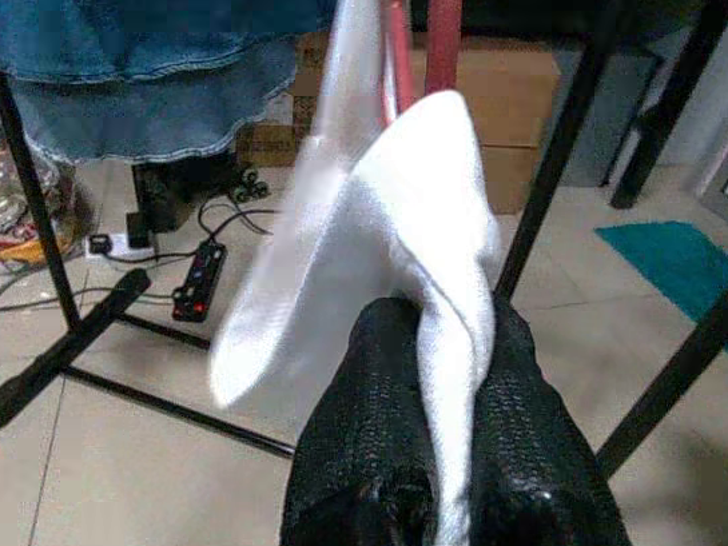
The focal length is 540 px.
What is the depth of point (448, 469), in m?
0.063
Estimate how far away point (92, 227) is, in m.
1.204
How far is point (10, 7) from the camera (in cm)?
51.9
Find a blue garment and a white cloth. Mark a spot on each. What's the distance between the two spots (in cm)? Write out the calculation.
Blue garment: at (174, 116), depth ≈ 63.6 cm
White cloth: at (385, 219), depth ≈ 8.4 cm
Gap in the image plane ≈ 29.4 cm
Depth gap = 63.6 − 8.4 = 55.2 cm
Total distance = √(gap in the image plane² + depth gap²) = √(29.4² + 55.2²) = 62.5 cm
